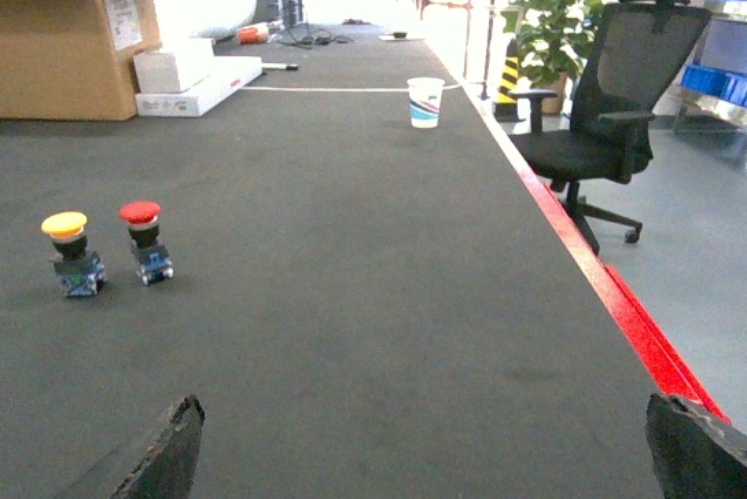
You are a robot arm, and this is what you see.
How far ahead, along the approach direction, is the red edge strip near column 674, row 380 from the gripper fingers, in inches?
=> Approximately 11.3 inches.
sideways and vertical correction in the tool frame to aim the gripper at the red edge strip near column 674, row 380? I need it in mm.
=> Right by 238 millimetres, down by 220 millimetres.
